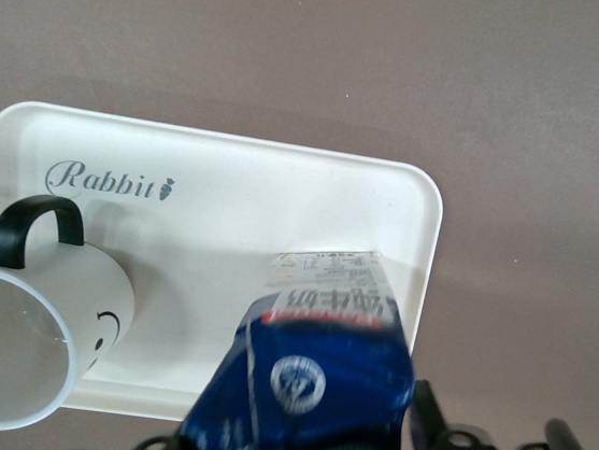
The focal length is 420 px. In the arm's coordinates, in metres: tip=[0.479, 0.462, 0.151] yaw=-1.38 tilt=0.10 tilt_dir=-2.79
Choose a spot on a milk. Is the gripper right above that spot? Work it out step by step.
Milk: pixel (312, 383)
Spot straight below the gripper: (326, 280)
Error right in the image ≈ 0.000 m
Error up in the image ≈ 0.025 m (as if seen from straight overhead; perspective puts the point's pixel below the landing spot)
Image right, in the arm's axes = (cos(yaw), sin(yaw)) = (cos(-1.38), sin(-1.38)) = (0.190, -0.982)
Image up, in the arm's axes = (-sin(yaw), cos(yaw)) = (0.982, 0.190)
Move = error right × image right + error up × image up = 0.000 × (0.190, -0.982) + 0.025 × (0.982, 0.190) = (0.025, 0.005) m
Goal = tip + move = (0.479, 0.462) + (0.025, 0.005) = (0.504, 0.467) m
Length of the move = √(0.025² + 0.005²) = 0.025 m
Lined up (within 0.02 m)? 0.025 ≥ 0.02, so no
